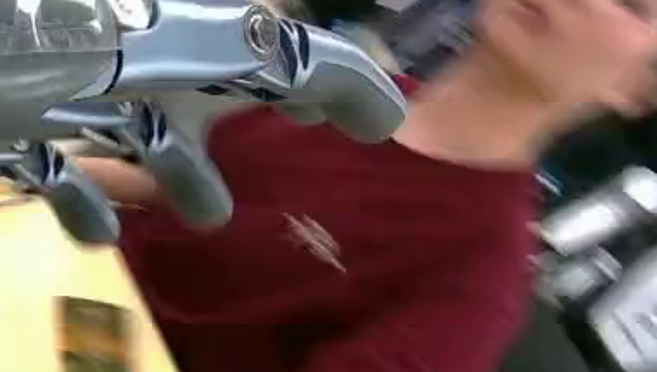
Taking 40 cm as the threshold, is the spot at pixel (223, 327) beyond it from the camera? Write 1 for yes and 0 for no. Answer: 1
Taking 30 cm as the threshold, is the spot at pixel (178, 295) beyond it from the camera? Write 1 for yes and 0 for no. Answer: 1
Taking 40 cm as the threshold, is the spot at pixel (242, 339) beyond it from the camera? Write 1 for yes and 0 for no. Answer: 1
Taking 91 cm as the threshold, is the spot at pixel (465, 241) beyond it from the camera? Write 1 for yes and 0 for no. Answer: 0
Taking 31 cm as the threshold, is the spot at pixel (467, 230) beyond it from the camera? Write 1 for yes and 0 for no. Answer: 1
